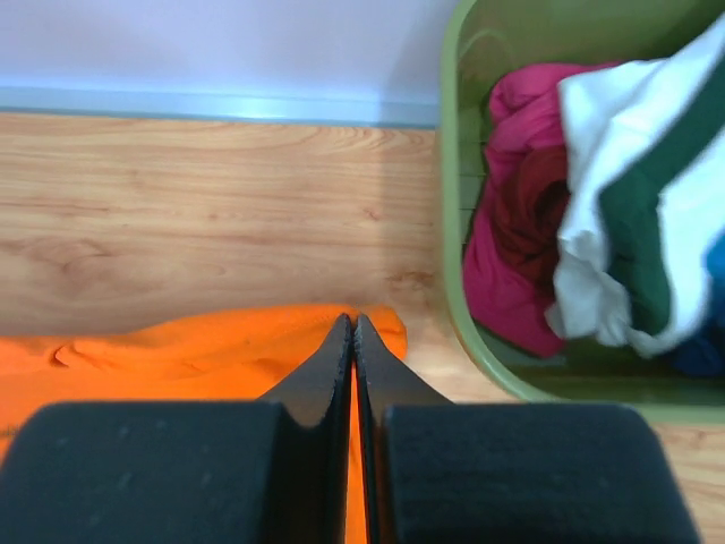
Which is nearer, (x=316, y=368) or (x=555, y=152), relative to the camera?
(x=316, y=368)

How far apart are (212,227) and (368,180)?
0.15 metres

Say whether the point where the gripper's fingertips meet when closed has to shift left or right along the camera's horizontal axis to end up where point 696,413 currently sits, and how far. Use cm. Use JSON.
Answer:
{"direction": "right", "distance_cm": 17.3}

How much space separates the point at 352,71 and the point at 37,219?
0.33 meters

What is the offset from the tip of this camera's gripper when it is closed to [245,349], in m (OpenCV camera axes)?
(-0.087, 0.042, 0.195)

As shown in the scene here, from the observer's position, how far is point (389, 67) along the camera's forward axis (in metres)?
0.39

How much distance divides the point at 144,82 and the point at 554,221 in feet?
1.31

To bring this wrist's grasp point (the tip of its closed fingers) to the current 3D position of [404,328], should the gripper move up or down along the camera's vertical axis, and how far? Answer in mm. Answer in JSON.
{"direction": "down", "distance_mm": 30}

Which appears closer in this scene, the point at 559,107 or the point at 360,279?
the point at 559,107

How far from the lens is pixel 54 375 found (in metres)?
0.36

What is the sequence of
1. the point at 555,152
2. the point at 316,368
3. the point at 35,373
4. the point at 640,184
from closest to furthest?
the point at 316,368 → the point at 640,184 → the point at 555,152 → the point at 35,373

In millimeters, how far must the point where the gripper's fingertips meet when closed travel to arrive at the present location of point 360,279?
254

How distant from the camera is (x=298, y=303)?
39.8 centimetres

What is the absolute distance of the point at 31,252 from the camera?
40.5cm

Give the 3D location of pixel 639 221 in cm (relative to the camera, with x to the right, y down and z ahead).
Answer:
(17.0, -2.9, 26.3)

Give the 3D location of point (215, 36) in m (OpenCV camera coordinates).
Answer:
(-0.117, -0.193, 0.359)

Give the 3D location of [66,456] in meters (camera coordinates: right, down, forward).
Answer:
(-0.021, 0.014, 0.031)

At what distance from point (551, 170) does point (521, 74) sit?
0.09m

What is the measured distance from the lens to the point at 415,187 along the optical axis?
41.8 centimetres

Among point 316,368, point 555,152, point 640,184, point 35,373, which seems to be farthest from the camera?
point 35,373

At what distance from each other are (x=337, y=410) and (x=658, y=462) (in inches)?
1.98

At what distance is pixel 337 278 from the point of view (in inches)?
15.84

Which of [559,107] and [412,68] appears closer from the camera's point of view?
[559,107]

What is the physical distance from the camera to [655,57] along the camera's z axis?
0.34 m

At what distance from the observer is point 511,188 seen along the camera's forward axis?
34.6 centimetres

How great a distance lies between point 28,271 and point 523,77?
470 mm

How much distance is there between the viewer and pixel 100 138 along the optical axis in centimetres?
42.6
